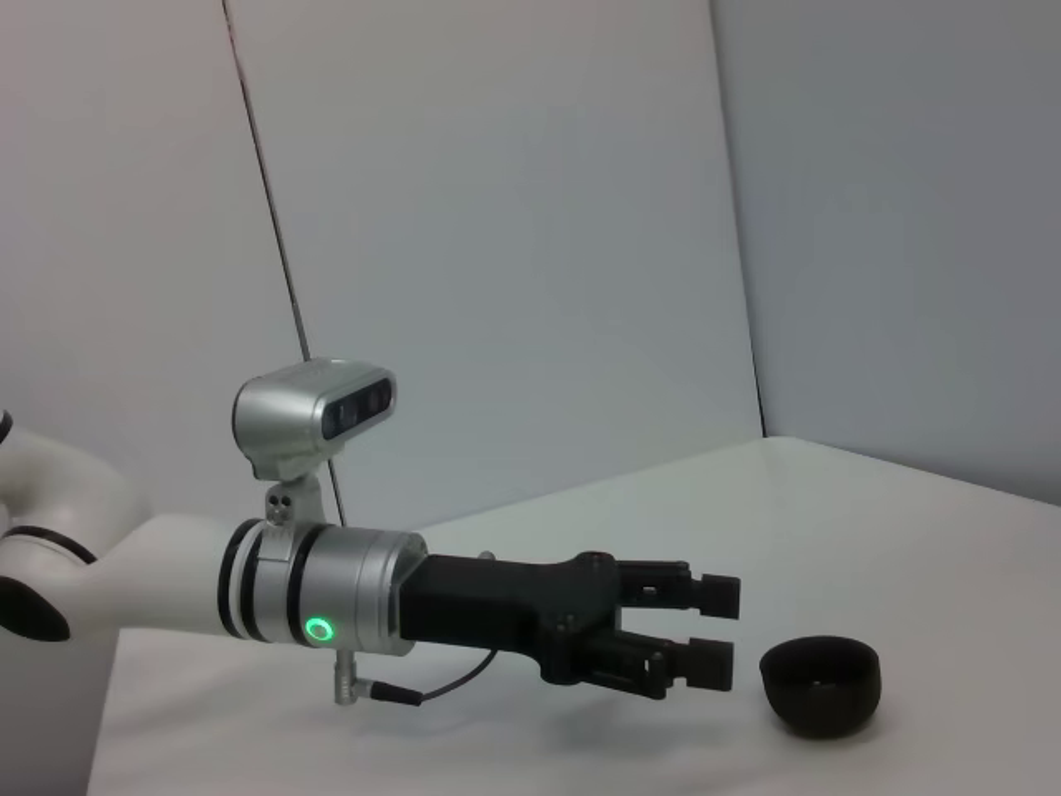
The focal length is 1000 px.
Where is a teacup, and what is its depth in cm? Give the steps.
Position in the image: (819, 685)
Opposite edges: (765, 687), (881, 687)
Span in pixels = 881 - 765 = 116 px
Actual span ≈ 4.8 cm
Distance from the camera = focal length × actual span / span in pixels = 1000 × 4.8 / 116 = 41.4 cm
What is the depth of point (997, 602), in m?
0.53
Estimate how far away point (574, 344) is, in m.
0.87
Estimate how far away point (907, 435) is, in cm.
78.2
